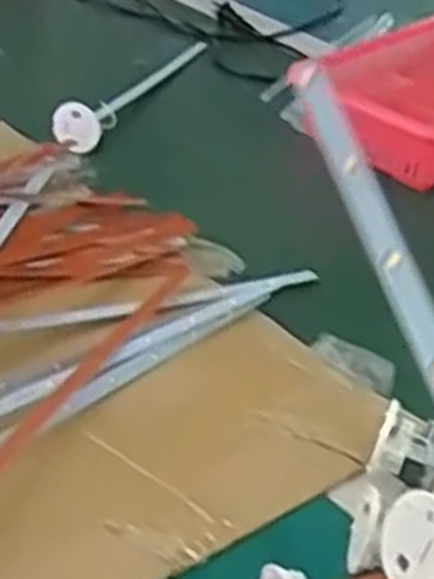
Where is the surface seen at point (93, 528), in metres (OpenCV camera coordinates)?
(-0.056, 0.109, 0.471)

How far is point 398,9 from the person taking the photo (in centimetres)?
120.7

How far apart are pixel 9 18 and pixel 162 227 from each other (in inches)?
27.31

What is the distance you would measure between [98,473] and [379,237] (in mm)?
259

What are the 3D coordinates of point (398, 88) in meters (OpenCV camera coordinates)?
(0.170, -0.188, 0.968)

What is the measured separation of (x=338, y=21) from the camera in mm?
1147

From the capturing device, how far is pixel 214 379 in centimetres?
57.2

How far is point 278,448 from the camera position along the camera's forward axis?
0.525 metres

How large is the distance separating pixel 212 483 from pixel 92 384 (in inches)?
3.64

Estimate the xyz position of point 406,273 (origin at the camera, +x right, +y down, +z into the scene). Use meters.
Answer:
(0.052, -0.004, 0.283)

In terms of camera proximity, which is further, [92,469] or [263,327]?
[263,327]

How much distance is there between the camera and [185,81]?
978mm

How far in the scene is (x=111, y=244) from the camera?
2.243 feet

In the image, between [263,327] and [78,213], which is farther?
[78,213]

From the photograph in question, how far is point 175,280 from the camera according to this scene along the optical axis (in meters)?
0.653

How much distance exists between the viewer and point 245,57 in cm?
105.4

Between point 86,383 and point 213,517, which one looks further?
point 86,383

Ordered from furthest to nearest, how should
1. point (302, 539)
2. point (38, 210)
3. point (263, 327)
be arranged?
point (38, 210) → point (263, 327) → point (302, 539)

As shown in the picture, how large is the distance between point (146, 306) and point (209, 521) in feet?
0.539

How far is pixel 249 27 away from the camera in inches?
43.60

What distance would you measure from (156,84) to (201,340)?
16.54 inches

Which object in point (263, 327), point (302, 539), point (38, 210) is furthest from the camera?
point (38, 210)

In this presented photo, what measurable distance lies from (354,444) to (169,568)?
126 mm
